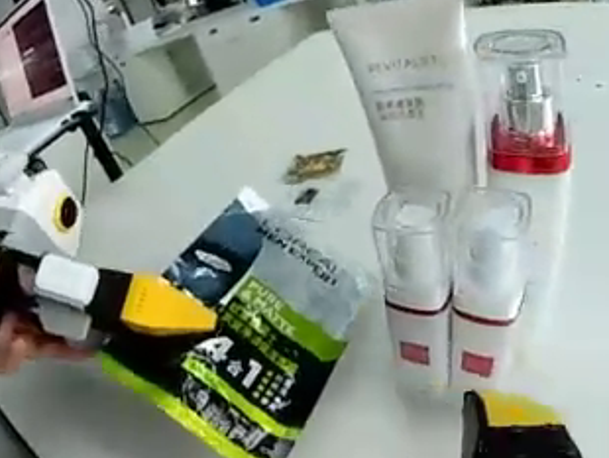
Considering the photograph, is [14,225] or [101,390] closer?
[14,225]

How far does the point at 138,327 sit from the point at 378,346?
0.473 ft

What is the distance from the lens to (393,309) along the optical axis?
170 mm

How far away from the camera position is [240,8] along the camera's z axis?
10.265ft

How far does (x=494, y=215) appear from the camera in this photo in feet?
0.43

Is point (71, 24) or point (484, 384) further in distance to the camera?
point (71, 24)

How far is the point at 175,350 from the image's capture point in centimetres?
20.4

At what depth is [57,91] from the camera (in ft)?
2.04

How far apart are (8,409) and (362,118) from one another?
1.722ft

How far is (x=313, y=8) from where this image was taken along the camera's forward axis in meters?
2.61

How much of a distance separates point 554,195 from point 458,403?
0.396ft

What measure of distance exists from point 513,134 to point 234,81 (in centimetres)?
308.3

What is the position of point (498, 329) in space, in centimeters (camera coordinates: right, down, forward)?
(7.7, 3.8, 14.6)

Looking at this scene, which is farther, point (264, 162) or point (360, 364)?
point (264, 162)

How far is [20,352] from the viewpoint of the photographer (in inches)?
8.37

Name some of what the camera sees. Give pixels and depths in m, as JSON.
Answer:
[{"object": "small snack wrapper", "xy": [317, 164], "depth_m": 0.470}, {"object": "red collar", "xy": [531, 162], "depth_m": 0.146}, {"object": "white tube", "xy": [405, 95], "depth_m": 0.171}]

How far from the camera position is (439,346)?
0.17 metres

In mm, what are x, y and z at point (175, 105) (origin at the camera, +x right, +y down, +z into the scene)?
(-1196, -1185, 3681)
